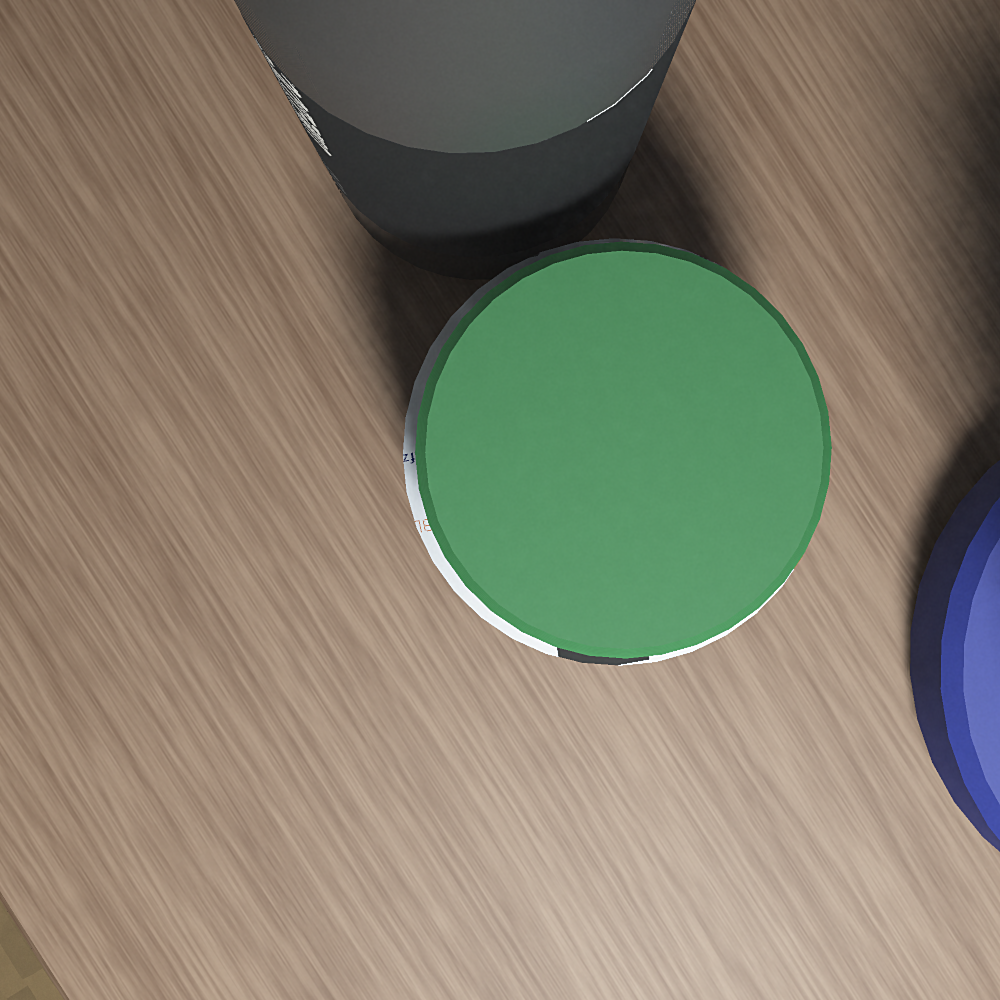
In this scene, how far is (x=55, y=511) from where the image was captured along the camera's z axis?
1.285ft

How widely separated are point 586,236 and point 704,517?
0.12m

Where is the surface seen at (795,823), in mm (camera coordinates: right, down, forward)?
(73, 80, 392)

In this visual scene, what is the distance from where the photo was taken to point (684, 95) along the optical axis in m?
0.39

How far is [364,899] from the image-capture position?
1.288 ft

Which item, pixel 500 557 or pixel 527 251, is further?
pixel 527 251

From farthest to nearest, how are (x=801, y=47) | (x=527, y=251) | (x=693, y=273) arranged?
(x=801, y=47)
(x=527, y=251)
(x=693, y=273)

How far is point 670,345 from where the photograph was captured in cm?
29.6

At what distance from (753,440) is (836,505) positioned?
10.3 cm

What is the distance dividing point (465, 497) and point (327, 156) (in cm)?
7.0

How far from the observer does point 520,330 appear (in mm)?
296

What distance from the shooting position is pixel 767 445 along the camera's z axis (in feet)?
0.97

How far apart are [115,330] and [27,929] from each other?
150mm

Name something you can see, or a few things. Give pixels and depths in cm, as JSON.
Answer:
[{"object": "jar", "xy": [617, 451], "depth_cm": 29.6}]

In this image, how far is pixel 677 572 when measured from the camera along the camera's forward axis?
11.66 inches

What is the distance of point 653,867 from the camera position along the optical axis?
392mm

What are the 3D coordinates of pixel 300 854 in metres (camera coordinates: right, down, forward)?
(-0.050, 0.088, 0.392)

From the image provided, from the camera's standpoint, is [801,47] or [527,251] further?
[801,47]
